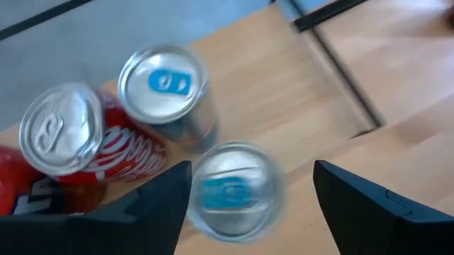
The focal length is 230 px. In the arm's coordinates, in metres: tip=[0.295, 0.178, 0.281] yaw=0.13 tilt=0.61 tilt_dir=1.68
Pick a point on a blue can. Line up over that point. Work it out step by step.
Blue can: pixel (230, 187)
Where the gripper would land: (247, 172)
Gap right in the picture ≈ -0.009 m
Gap up in the picture ≈ -0.008 m
Picture right, in the arm's axes = (cos(yaw), sin(yaw)) = (cos(0.13), sin(0.13)) = (0.992, 0.130)
Picture up, in the arm's axes = (-sin(yaw), cos(yaw)) = (-0.130, 0.992)
Move = gap right × picture right + gap up × picture up = -0.009 × (0.992, 0.130) + (-0.008) × (-0.130, 0.992) = (-0.008, -0.009) m
Goal = tip + move = (0.295, 0.178) + (-0.008, -0.009) = (0.287, 0.169) m
Distance to move = √((-0.008)² + (-0.009)²) = 0.012 m
Lined up before moving (within 0.02 m)? 0.012 < 0.02, so yes
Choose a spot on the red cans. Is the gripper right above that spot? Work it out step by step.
Red cans: pixel (79, 142)
Where the gripper would land: (247, 172)
Gap right in the picture ≈ -0.097 m
Gap up in the picture ≈ 0.018 m
Picture right, in the arm's axes = (cos(yaw), sin(yaw)) = (cos(0.13), sin(0.13)) = (0.992, 0.130)
Picture up, in the arm's axes = (-sin(yaw), cos(yaw)) = (-0.130, 0.992)
Move = gap right × picture right + gap up × picture up = -0.097 × (0.992, 0.130) + 0.018 × (-0.130, 0.992) = (-0.099, 0.005) m
Goal = tip + move = (0.295, 0.178) + (-0.099, 0.005) = (0.196, 0.183) m
Distance to move = √((-0.099)² + 0.005²) = 0.099 m
Lined up (within 0.02 m)? 0.099 ≥ 0.02, so no
